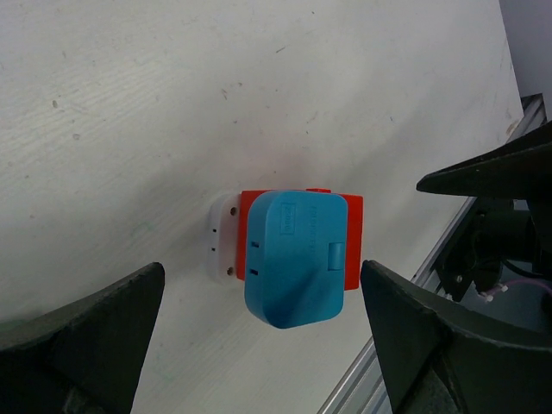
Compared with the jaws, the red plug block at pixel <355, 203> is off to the right.
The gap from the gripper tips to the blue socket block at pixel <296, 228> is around 0.9 inches.
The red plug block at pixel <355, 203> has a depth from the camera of 8.0 inches.
